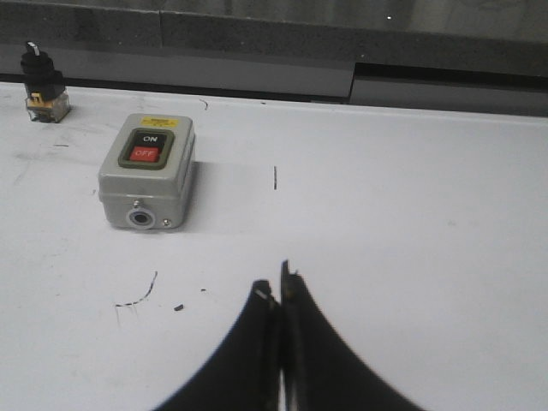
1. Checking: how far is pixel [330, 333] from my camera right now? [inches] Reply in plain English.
From the viewpoint of this photo, pixel [330, 333] is 3 inches away.
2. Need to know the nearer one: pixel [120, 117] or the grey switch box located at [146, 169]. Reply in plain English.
Of pixel [120, 117] and the grey switch box located at [146, 169], nearest the camera position is the grey switch box located at [146, 169].
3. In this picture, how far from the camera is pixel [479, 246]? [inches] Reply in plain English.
Pixel [479, 246] is at a depth of 13 inches.
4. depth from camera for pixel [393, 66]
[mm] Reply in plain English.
Looking through the camera, pixel [393, 66] is about 506 millimeters away.
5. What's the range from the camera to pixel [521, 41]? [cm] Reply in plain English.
From the lens, pixel [521, 41] is about 47 centimeters away.
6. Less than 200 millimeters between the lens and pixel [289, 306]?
Yep
